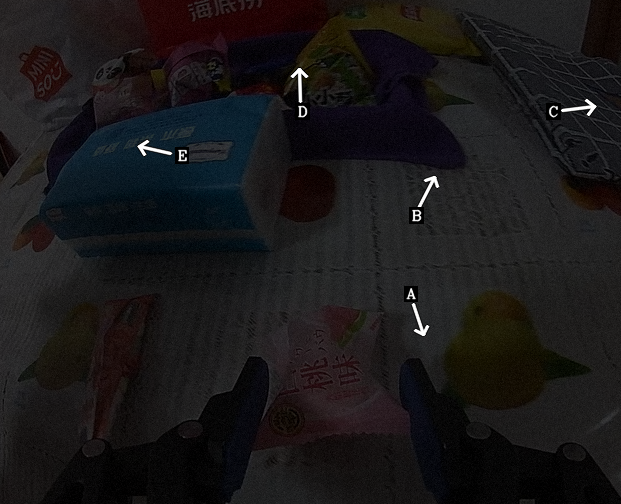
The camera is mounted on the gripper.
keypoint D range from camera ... 266 mm
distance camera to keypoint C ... 237 mm
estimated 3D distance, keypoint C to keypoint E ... 415 mm
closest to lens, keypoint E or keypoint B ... Keypoint E
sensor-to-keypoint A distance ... 148 mm
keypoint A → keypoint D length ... 241 mm
